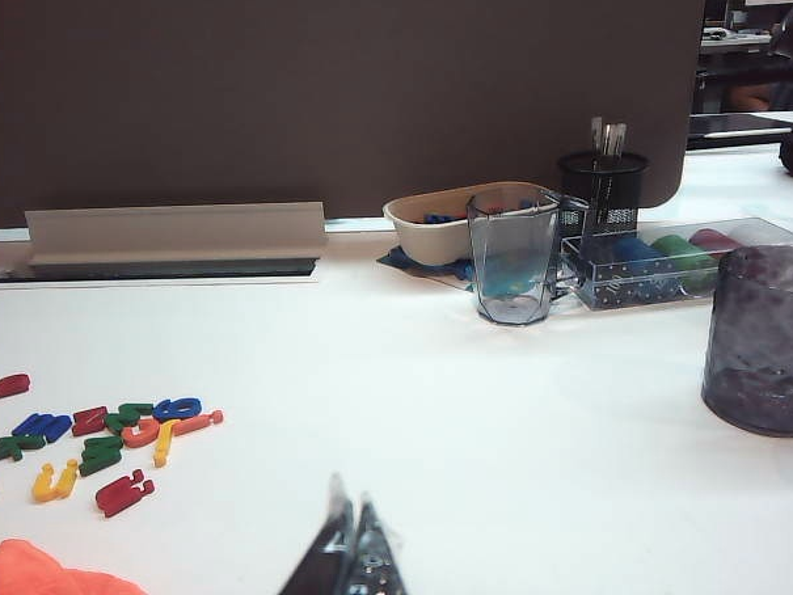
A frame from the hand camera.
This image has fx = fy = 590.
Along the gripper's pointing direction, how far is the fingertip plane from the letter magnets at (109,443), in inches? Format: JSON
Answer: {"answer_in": 8.2}
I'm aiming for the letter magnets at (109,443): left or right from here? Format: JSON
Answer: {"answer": "left"}
